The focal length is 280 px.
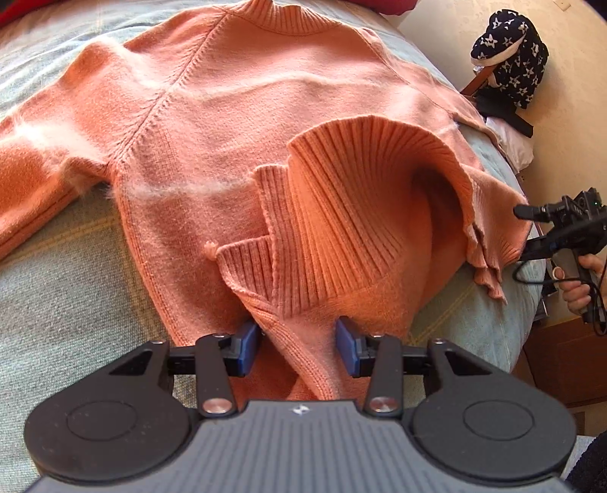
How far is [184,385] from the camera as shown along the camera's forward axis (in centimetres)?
11.8

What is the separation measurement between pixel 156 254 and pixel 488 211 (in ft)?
1.009

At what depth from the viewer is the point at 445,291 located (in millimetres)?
226

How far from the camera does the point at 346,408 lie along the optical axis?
0.059 metres

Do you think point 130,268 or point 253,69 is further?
point 253,69

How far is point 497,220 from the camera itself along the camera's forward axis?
269mm

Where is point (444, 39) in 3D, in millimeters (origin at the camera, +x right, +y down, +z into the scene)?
(815, -1229, 1110)

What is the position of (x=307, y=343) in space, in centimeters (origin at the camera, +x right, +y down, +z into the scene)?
(0.3, 4.2, 13.0)

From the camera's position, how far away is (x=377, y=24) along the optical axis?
494 mm

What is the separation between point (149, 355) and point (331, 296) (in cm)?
8.9

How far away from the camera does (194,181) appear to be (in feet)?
0.503

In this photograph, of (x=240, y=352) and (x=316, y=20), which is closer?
(x=240, y=352)

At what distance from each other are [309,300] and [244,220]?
6.1 centimetres

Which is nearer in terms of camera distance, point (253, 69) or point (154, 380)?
point (154, 380)

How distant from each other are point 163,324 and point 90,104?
16.3cm

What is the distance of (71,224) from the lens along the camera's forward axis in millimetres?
121

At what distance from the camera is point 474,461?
36mm
